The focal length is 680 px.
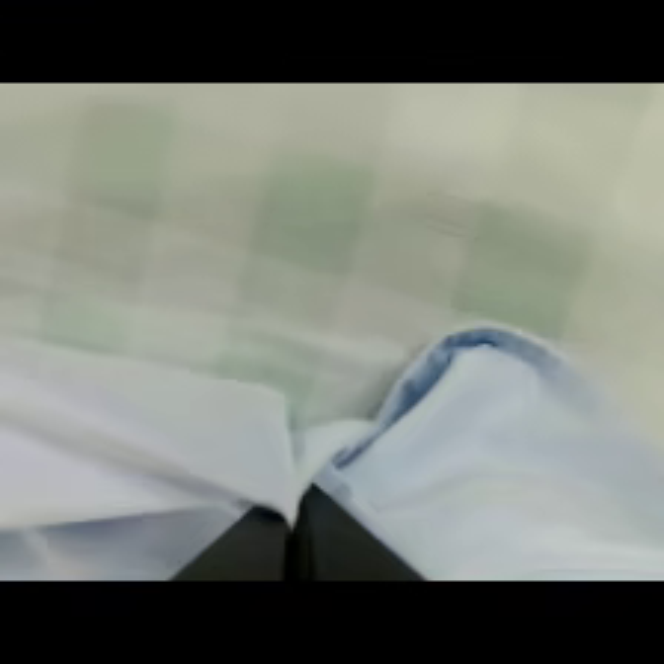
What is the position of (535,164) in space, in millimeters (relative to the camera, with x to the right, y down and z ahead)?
(87, -72, 240)

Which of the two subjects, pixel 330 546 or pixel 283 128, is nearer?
pixel 330 546

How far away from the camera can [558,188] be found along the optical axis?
239 millimetres

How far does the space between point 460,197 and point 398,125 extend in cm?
3.4

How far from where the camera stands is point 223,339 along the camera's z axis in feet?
0.894

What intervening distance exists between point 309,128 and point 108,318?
0.365 ft

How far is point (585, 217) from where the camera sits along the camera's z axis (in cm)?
23.8

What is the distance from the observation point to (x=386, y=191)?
25.2cm

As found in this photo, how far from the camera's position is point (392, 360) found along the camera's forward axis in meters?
0.258

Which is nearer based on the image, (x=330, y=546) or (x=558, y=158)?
(x=330, y=546)

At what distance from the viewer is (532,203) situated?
0.792 feet

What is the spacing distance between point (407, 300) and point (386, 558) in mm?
134

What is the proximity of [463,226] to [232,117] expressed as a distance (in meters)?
0.097

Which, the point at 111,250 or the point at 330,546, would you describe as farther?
the point at 111,250

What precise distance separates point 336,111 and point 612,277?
0.115 meters

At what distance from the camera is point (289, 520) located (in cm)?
16.8

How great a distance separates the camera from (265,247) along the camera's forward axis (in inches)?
10.37

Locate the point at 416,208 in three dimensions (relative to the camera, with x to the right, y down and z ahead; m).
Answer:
(0.047, -0.059, 0.251)

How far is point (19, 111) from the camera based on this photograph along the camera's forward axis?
0.281 meters

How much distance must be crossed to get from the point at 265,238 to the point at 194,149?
0.045 metres

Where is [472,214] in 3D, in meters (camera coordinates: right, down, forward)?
(0.067, -0.056, 0.247)
